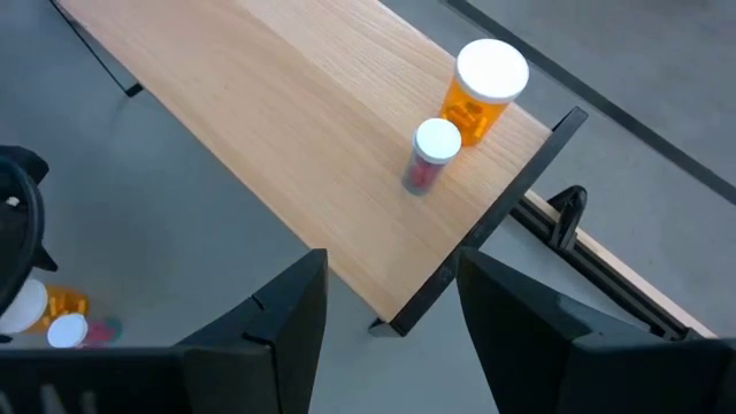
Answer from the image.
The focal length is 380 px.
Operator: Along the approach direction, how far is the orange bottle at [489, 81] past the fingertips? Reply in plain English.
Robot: The axial distance from the jaws to the orange bottle at [489, 81] is 13.9 centimeters.
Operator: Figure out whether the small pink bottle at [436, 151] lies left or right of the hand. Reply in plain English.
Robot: Relative to the gripper, the small pink bottle at [436, 151] is on the right.
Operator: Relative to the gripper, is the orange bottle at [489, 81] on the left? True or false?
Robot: False.
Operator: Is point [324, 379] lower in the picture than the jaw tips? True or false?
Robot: True.
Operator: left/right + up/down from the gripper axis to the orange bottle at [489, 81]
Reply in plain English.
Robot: Aligning the claw with the orange bottle at [489, 81] in the end effector's frame takes 6.4 centimeters right and 4.7 centimeters up.
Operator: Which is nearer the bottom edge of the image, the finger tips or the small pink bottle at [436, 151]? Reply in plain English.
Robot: The finger tips are closer to the bottom edge than the small pink bottle at [436, 151].
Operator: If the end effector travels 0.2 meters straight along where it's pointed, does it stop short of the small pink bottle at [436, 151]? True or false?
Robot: False.
